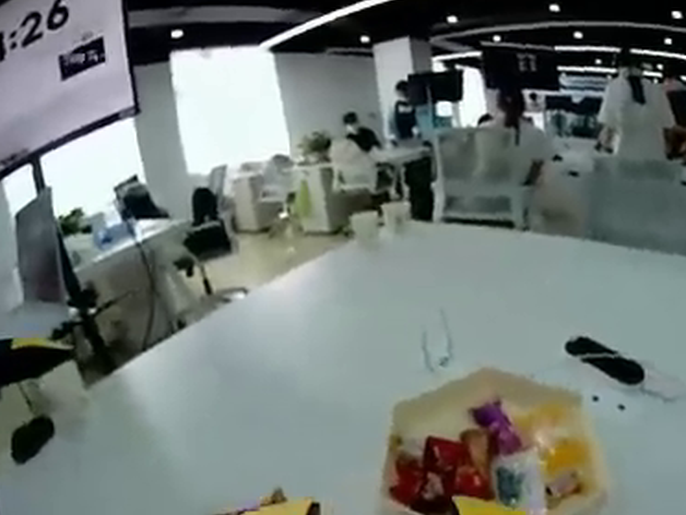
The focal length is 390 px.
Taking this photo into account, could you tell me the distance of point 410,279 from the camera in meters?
0.751

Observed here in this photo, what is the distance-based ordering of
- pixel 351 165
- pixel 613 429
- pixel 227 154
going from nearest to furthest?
pixel 613 429 → pixel 351 165 → pixel 227 154

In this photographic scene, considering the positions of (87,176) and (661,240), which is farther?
(87,176)

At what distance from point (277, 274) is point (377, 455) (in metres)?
3.005

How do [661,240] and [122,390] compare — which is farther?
[661,240]

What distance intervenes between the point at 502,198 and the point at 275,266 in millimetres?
2150

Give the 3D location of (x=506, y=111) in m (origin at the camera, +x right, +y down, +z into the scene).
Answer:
(0.881, -0.852, 1.956)

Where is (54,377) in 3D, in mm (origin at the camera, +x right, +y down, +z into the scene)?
(-446, 156, 454)

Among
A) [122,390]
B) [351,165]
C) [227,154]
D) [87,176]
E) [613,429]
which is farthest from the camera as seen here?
[227,154]

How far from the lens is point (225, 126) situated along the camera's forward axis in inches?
201.00

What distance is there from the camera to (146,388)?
0.535m

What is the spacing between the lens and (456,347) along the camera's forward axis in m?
0.505

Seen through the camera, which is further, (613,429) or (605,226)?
(605,226)

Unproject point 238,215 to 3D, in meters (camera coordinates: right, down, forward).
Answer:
(-1.342, -0.569, 4.911)

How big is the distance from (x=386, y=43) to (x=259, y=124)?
263.6 centimetres

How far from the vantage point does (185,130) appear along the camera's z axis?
471.4 cm

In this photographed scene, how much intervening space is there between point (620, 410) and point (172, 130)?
5308 millimetres

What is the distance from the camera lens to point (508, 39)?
5.524 meters

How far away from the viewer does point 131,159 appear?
4.232 metres

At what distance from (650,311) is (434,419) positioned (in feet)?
1.413

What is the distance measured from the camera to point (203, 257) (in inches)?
93.02

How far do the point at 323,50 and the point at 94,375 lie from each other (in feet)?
19.125

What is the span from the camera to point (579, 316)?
20.33 inches
